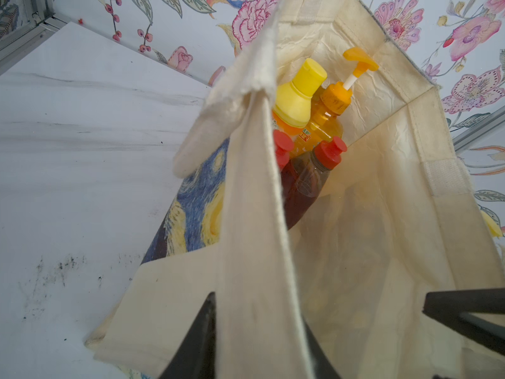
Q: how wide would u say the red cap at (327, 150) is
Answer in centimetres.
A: Looks like 3.1 centimetres.
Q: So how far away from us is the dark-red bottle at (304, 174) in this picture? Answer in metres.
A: That's 0.237 metres.
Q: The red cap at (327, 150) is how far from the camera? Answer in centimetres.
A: It's roughly 22.3 centimetres from the lens.
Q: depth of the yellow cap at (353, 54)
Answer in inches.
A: Estimated at 8.6 inches.
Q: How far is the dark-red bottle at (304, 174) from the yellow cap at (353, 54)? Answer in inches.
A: Roughly 4.9 inches in a straight line.
